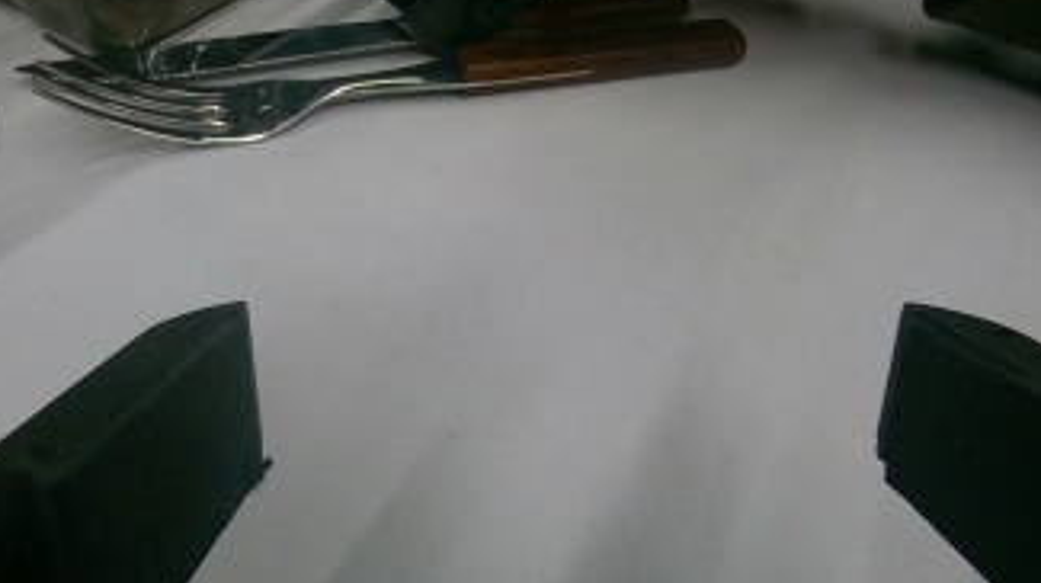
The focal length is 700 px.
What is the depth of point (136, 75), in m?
0.186
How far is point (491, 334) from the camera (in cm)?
15.1
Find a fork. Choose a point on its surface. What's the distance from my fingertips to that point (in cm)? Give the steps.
Where the fingertips would meet: at (569, 324), depth ≈ 11.2 cm
Fork: at (245, 113), depth ≈ 18.0 cm
Forward = object depth - fingertip depth = 18.0 - 11.2 = 6.8 cm
Right of the fingertips ≈ -7.8 cm
Down from the fingertips ≈ -5.1 cm
Straight-line distance = sqrt(forward^2 + right^2 + down^2) = sqrt(6.8^2 + (-7.8)^2 + (-5.1)^2) = 11.5 cm
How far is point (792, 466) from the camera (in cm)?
14.0
